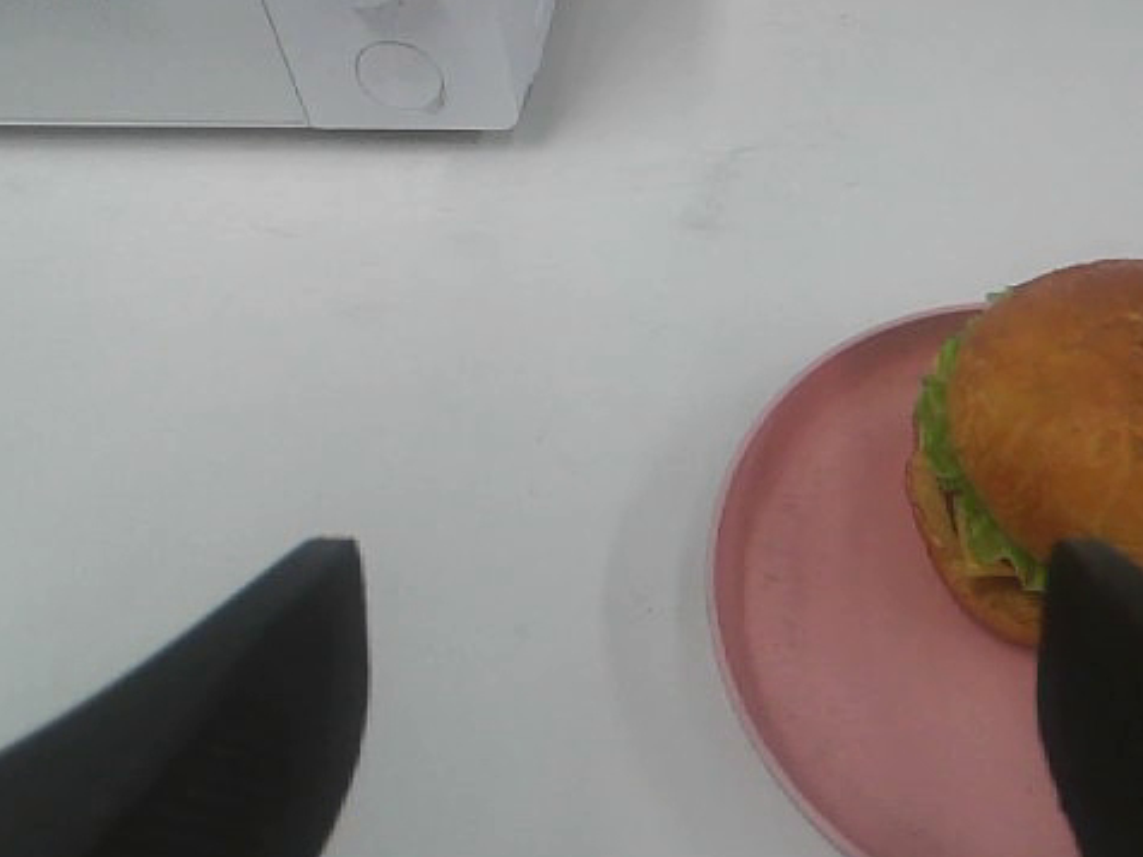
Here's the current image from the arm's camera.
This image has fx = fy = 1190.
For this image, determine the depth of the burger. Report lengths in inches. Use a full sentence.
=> Relative to the camera, the burger sits at a depth of 12 inches.
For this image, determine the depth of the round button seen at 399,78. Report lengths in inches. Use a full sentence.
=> Relative to the camera, the round button seen at 399,78 sits at a depth of 20 inches.
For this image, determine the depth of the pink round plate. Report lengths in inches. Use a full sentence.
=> Relative to the camera, the pink round plate sits at a depth of 14 inches.
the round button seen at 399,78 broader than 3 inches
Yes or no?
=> No
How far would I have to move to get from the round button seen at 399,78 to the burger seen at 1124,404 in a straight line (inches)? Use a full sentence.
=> The 3D distance between the round button seen at 399,78 and the burger seen at 1124,404 comes to 13 inches.
